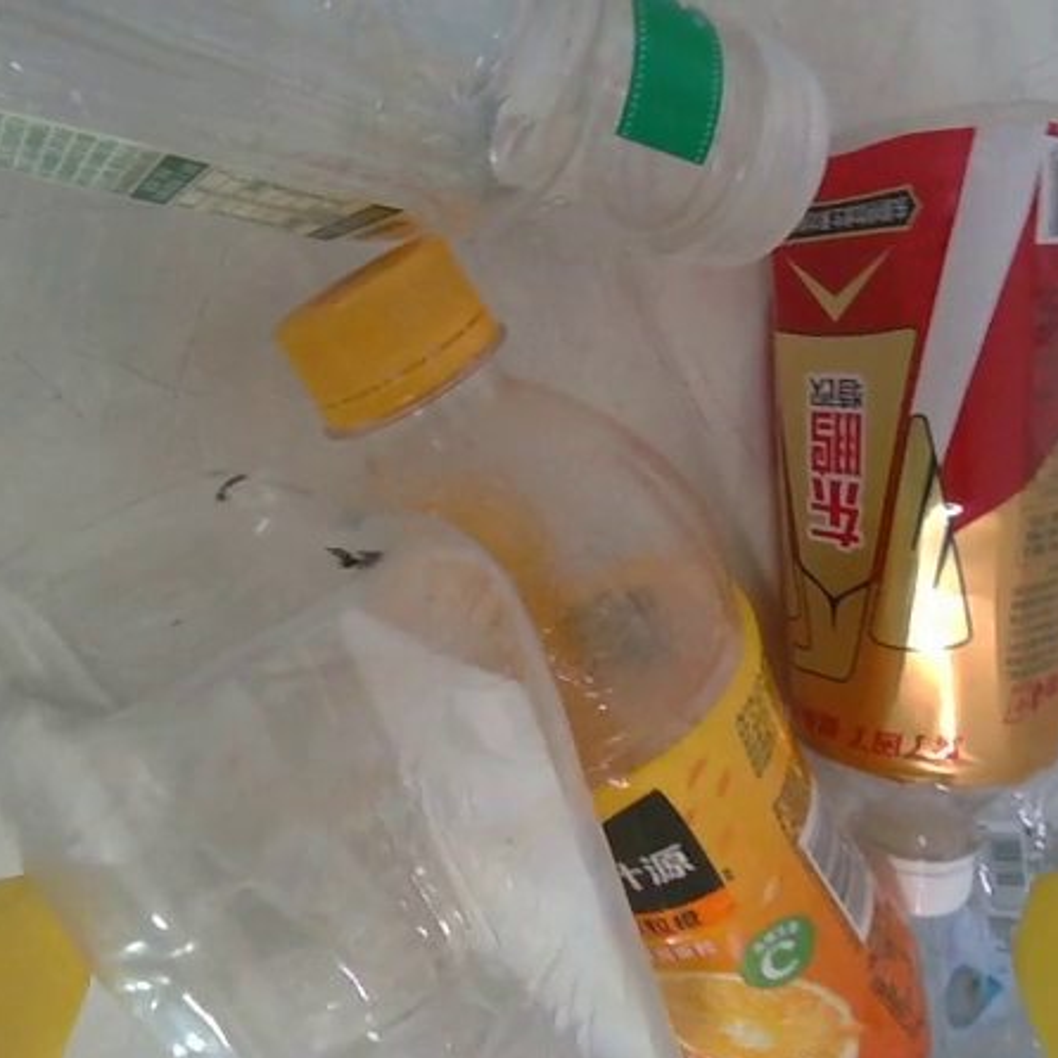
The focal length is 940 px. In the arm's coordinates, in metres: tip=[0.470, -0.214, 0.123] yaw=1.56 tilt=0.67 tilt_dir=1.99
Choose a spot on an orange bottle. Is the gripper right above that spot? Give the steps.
Orange bottle: pixel (708, 810)
Where the gripper would land: (463, 858)
Offset right in the image ≈ 0.057 m
Offset up in the image ≈ -0.017 m (as if seen from straight overhead; perspective puts the point's pixel above the landing spot)
Image right, in the arm's axes = (cos(yaw), sin(yaw)) = (cos(1.56), sin(1.56)) = (0.011, 1.000)
Image up, in the arm's axes = (-sin(yaw), cos(yaw)) = (-1.000, 0.011)
Move = offset right · image right + offset up · image up = 0.057 · (0.011, 1.000) + (-0.017) · (-1.000, 0.011) = (0.018, 0.057) m
Target = tip + move = (0.470, -0.214) + (0.018, 0.057) = (0.488, -0.157) m
Distance to move = √(0.018² + 0.057²) = 0.060 m
Lined up (within 0.02 m)? 0.060 ≥ 0.02, so no
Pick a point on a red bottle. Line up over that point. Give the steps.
Red bottle: pixel (935, 454)
Where the gripper would land: (463, 858)
Offset right in the image ≈ 0.123 m
Offset up in the image ≈ 0.039 m
Image right, in the arm's axes = (cos(yaw), sin(yaw)) = (cos(1.56), sin(1.56)) = (0.011, 1.000)
Image up, in the arm's axes = (-sin(yaw), cos(yaw)) = (-1.000, 0.011)
Move = offset right · image right + offset up · image up = 0.123 · (0.011, 1.000) + 0.039 · (-1.000, 0.011) = (-0.038, 0.123) m
Target = tip + move = (0.470, -0.214) + (-0.038, 0.123) = (0.432, -0.091) m
Distance to move = √((-0.038)² + 0.123²) = 0.129 m
Lined up already (within 0.02 m)? 0.129 ≥ 0.02, so no
